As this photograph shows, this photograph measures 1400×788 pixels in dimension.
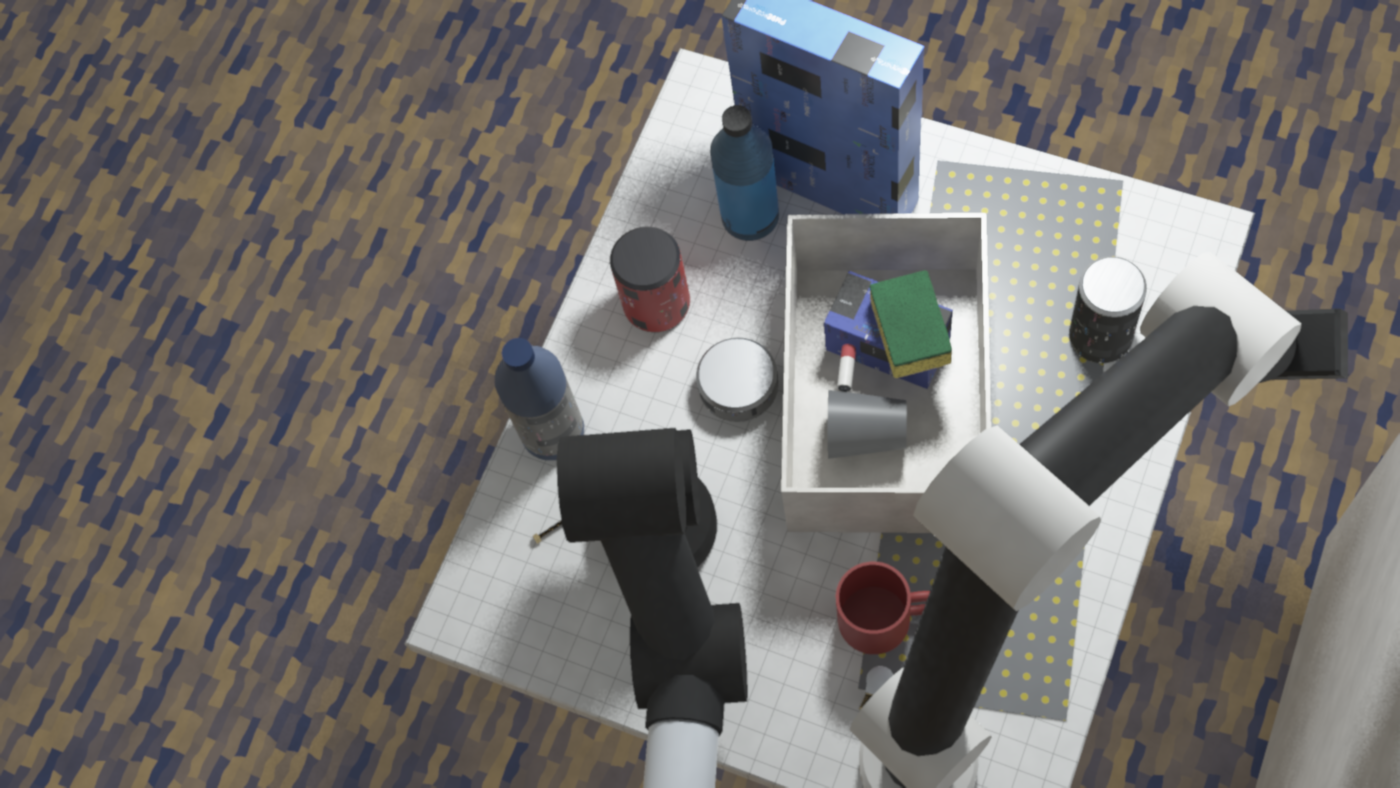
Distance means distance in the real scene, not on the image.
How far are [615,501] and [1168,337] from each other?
1.540 ft

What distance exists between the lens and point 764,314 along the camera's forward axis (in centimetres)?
196.0

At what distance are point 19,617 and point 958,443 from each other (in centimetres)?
165.2

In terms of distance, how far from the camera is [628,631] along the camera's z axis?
1.84 meters

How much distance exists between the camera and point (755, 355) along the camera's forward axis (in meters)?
1.90

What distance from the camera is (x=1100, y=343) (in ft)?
6.08

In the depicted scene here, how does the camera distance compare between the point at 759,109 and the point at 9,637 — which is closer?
the point at 759,109

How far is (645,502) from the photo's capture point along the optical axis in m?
1.53

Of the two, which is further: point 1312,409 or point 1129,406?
point 1312,409

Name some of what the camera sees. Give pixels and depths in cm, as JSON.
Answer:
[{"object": "bottle", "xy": [744, 176], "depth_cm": 186.8}]

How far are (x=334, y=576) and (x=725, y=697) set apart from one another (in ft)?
4.21

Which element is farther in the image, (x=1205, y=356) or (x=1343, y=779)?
(x=1343, y=779)

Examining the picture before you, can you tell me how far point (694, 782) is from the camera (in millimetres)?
1607

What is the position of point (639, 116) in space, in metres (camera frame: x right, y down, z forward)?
(-0.102, -0.467, 3.076)

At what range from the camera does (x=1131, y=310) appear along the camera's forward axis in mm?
1790

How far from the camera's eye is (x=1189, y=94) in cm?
299.3

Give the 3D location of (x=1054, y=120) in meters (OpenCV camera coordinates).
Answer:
(0.582, -0.449, 2.998)

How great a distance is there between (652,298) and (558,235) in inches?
45.00
